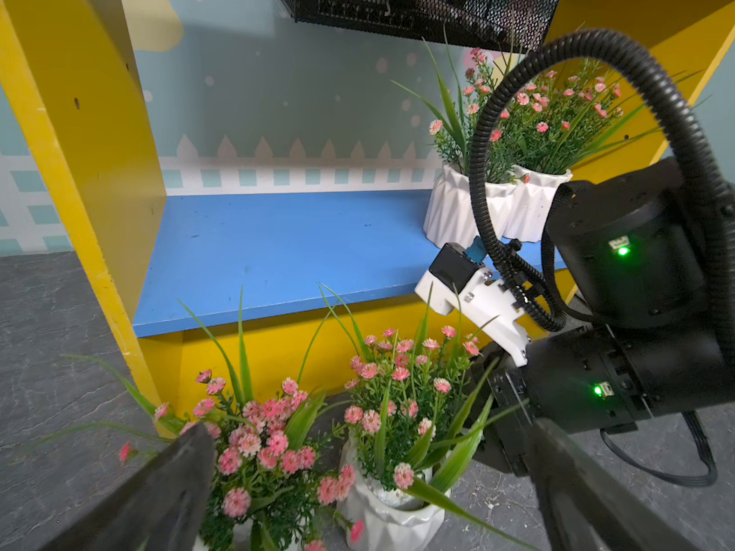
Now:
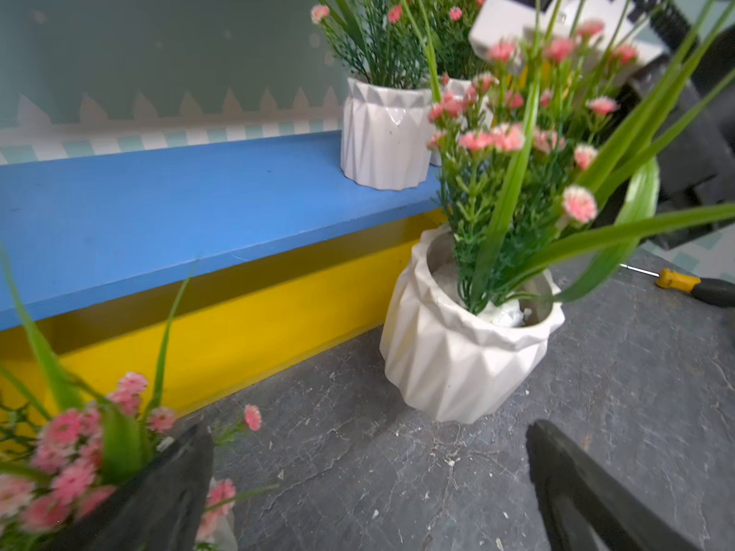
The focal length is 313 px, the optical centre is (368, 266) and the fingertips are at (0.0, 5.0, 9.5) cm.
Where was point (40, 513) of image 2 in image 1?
[266, 457]
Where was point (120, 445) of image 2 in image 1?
[300, 427]
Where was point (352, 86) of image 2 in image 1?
[447, 172]
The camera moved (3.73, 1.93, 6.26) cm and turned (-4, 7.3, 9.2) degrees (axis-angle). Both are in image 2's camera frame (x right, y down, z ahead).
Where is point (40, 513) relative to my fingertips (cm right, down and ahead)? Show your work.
Same point in image 1: (266, 457)
Lens distortion: small
Corrected for the turn = (266, 457) rotated by (4, -7.3, -9.2) degrees = (256, 453)
Shift in x = 256 - 40 = 216 px
Pixels from centre = 256 - 368 = -112 px
Depth = (focal length · move right - pixels from centre · move ahead) / shift = (313 · 3.73 - (-112) · 6.26) / 216 = (1167.49 - (-701.12)) / 216 = 1868.61 / 216 = 8.7 cm
Right of the camera ≈ -9.1 cm
Down from the camera ≈ 6.4 cm
Offset = (right, down, depth) - fingertips = (-9.1, 6.4, 8.7) - (0.0, 5.0, 9.5) = (-9.1, 1.4, -0.8) cm
Would the fingertips close on that exact spot? no
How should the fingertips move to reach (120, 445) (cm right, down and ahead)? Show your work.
Same point in image 1: (300, 427)
Lens distortion: small
Corrected for the turn = (300, 427) rotated by (4, -7.3, -9.2) degrees = (285, 417)
Shift in x = 285 - 120 = 165 px
Pixels from centre = 285 - 368 = -83 px
Depth = (focal length · move right - pixels from centre · move ahead) / shift = (313 · 3.73 - (-83) · 6.26) / 165 = (1167.49 - (-519.58)) / 165 = 1687.07 / 165 = 10.2 cm
Right of the camera ≈ -8.1 cm
Down from the camera ≈ 5.5 cm
Offset = (right, down, depth) - fingertips = (-8.1, 5.5, 10.2) - (0.0, 5.0, 9.5) = (-8.1, 0.5, 0.7) cm
Would the fingertips close on that exact spot? no
